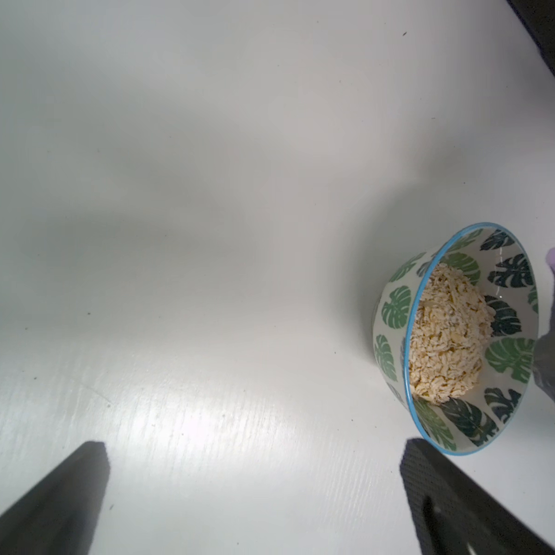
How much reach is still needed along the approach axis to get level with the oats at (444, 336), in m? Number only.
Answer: 0.097
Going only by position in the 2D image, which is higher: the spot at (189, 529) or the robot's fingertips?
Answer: the robot's fingertips
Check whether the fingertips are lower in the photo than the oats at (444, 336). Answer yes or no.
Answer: yes
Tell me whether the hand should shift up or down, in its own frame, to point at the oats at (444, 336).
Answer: down
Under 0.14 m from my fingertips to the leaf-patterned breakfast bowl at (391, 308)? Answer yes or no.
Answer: yes
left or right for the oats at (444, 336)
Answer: right
